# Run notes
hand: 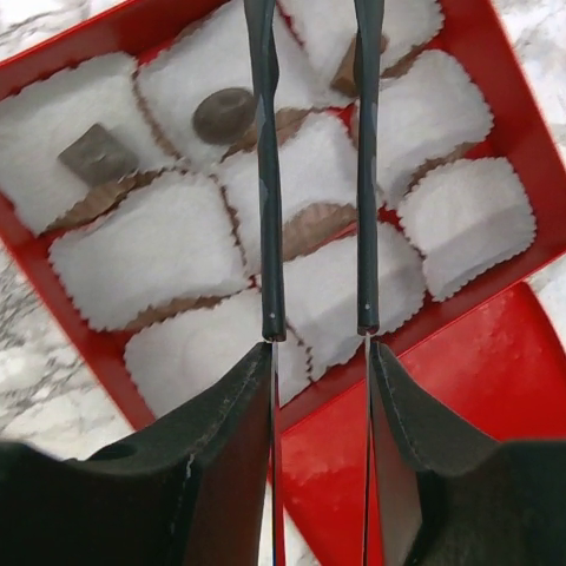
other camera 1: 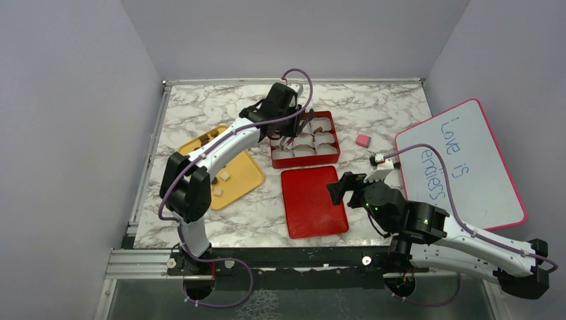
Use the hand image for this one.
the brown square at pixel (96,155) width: 2.7 centimeters
